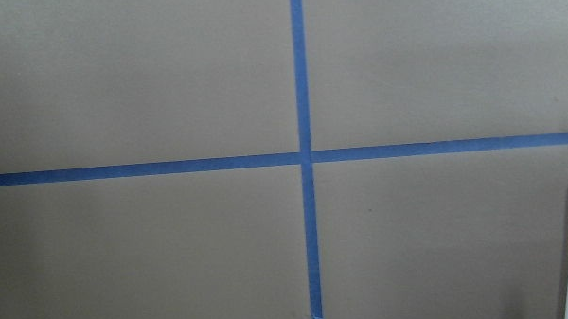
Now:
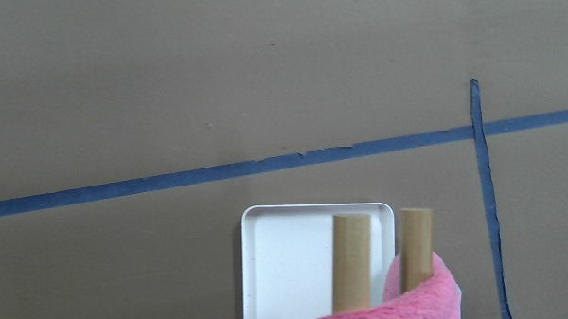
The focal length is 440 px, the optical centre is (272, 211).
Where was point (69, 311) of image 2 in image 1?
[430, 239]
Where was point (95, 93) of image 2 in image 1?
[468, 65]
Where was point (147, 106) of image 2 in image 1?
[508, 79]
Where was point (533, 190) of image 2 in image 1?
out of view
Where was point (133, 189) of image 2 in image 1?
[490, 146]
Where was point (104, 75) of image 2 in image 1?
[477, 51]
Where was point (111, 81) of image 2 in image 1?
[482, 57]
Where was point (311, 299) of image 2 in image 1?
out of view
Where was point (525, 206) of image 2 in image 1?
out of view
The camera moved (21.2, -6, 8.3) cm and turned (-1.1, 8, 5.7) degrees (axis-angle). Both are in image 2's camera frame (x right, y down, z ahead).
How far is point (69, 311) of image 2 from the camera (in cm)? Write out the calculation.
Match in image 1: (430, 239)
Lens distortion: small
Without the rotation = (430, 239) rotated by (1.1, -8, -5.7) degrees = (365, 217)
Disparity in x = 365 − 69 = 296 px
Pixels from centre = 365 − 272 = 93 px
Depth = (focal length × move right − pixels from centre × move ahead) ÷ disparity = (440 × 21.2 − 93 × 8.3) ÷ 296 = (9328 − 771.9) ÷ 296 = 8556.1 ÷ 296 = 28.9 cm
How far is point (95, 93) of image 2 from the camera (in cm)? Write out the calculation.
Match in image 1: (468, 65)
Lens distortion: small
Without the rotation = (468, 65) rotated by (1.1, -8, -5.7) degrees = (384, 48)
Disparity in x = 384 − 95 = 289 px
Pixels from centre = 384 − 272 = 112 px
Depth = (focal length × move right − pixels from centre × move ahead) ÷ disparity = (440 × 21.2 − 112 × 8.3) ÷ 289 = (9328 − 929.6) ÷ 289 = 8398.4 ÷ 289 = 29.1 cm
